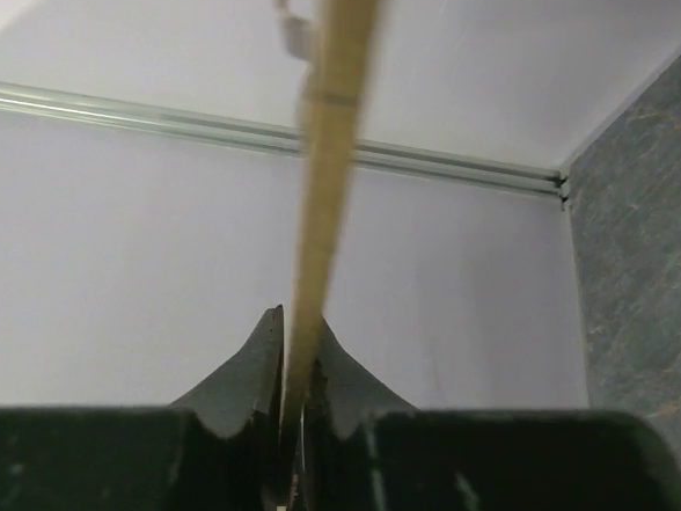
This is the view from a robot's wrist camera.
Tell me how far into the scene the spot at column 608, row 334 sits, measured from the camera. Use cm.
56.1 cm
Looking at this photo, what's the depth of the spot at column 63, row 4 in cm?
55.7 cm
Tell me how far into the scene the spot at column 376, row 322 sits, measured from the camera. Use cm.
65.6 cm
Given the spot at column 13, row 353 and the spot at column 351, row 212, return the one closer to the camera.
The spot at column 13, row 353
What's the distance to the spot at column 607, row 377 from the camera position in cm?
54.9 cm
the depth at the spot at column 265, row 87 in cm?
65.5 cm
